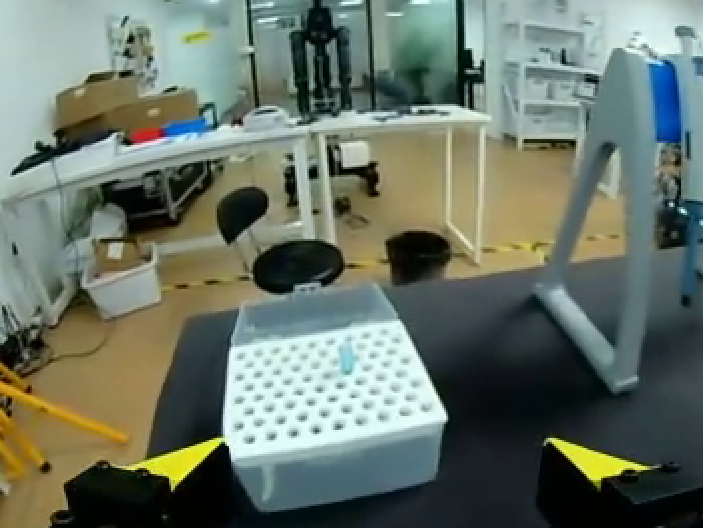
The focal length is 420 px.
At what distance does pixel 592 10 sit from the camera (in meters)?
3.721

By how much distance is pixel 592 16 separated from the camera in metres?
3.758

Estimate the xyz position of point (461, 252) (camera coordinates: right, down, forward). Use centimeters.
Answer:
(58.4, -6.7, 221.5)

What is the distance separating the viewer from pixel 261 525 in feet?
0.753

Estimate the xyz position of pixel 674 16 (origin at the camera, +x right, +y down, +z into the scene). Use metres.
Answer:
(4.191, -3.463, 3.699)

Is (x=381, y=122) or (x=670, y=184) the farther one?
(x=670, y=184)

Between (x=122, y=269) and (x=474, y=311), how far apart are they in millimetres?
1872

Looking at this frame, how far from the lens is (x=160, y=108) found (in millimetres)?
2592

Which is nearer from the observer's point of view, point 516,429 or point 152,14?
point 516,429

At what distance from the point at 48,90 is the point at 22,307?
4.967ft

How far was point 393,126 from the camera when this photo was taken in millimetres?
1660

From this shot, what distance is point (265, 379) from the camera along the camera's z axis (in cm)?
26.2

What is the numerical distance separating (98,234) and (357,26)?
442.5cm

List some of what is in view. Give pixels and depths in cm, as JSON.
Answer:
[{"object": "white tip box", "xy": [333, 413], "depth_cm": 23.3}]

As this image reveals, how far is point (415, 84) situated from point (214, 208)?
366.5cm

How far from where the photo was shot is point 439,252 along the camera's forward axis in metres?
1.708

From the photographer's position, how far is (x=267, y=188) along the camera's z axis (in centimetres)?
344.8

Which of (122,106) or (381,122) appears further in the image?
(122,106)
